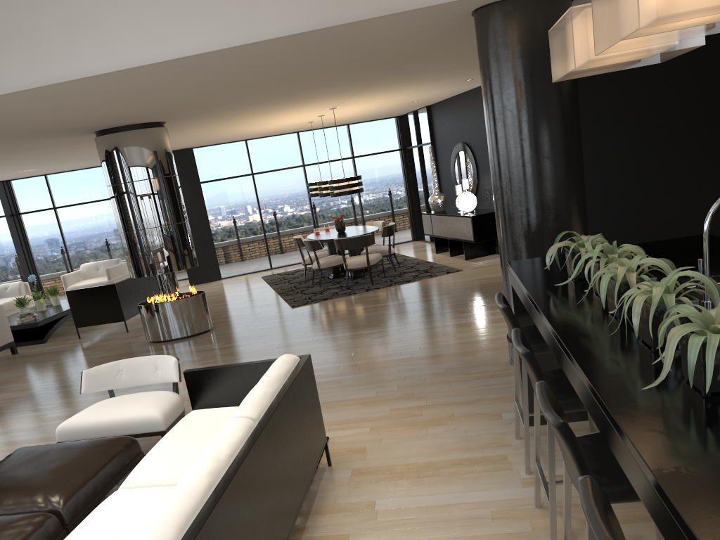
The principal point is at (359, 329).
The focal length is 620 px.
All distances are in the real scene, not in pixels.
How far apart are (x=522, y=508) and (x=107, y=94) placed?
4.72 m

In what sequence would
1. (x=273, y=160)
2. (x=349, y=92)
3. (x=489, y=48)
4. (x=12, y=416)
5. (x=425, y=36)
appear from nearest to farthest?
(x=489, y=48) → (x=425, y=36) → (x=12, y=416) → (x=349, y=92) → (x=273, y=160)

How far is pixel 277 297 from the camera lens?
10.0m

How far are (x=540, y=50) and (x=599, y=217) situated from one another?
4.38 metres

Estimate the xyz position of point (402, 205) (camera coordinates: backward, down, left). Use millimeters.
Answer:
(-13943, -2781, -956)

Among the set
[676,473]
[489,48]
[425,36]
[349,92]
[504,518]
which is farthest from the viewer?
[349,92]

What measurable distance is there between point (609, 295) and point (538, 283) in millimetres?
755

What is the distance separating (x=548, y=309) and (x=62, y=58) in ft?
13.0

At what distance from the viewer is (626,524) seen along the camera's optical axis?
9.42 feet

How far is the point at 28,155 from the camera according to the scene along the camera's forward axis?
8.91 meters

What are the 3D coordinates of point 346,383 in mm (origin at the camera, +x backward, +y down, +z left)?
(-5423, 472, 114)

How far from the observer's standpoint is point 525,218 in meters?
4.70

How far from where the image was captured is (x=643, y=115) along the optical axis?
7.94 m

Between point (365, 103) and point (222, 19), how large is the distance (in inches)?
223

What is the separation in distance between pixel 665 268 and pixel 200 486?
185cm

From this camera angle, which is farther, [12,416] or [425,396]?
[12,416]

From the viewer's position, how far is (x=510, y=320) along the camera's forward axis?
10.7ft

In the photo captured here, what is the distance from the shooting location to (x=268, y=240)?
43.8 feet

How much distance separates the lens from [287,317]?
846 cm

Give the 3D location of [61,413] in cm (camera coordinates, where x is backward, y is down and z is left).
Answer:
(-593, 81, 285)

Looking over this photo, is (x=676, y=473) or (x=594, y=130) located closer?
(x=676, y=473)

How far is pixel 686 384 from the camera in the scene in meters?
1.69

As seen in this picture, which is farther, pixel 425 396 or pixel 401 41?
pixel 401 41
